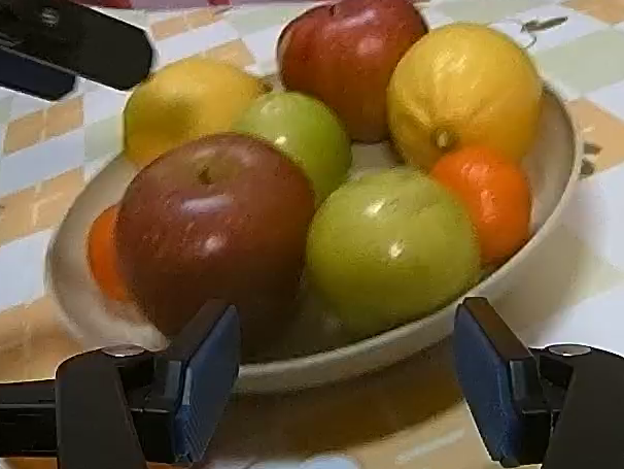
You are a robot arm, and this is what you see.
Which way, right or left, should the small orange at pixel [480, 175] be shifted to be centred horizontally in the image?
left
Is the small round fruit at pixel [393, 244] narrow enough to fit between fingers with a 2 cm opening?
No
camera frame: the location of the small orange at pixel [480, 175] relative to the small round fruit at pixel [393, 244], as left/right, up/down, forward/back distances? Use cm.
right by 2.8, up by 1.6 and forward by 3.3
